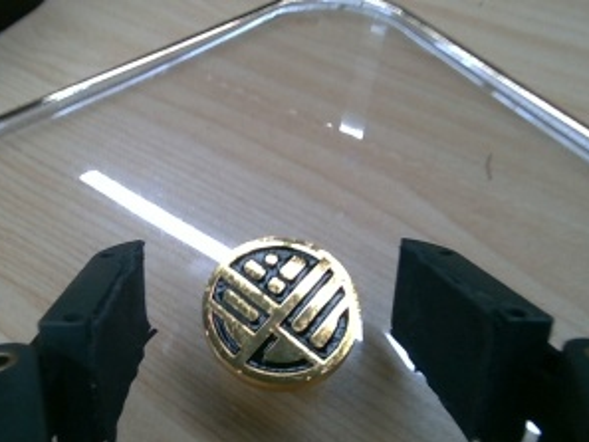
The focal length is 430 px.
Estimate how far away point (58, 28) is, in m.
0.20
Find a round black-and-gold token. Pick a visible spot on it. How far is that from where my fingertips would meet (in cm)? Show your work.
Where the fingertips would meet: at (267, 270), depth ≈ 11.2 cm
Round black-and-gold token: at (282, 302), depth ≈ 9.1 cm
Ahead = object depth - fingertip depth = 9.1 - 11.2 = -2.1 cm
Right of the fingertips ≈ 0.2 cm
Down from the fingertips ≈ 0.5 cm
Distance = sqrt(ahead^2 + right^2 + down^2) = sqrt((-2.1)^2 + 0.2^2 + 0.5^2) = 2.2 cm
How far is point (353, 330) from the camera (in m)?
0.09
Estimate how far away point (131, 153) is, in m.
0.15
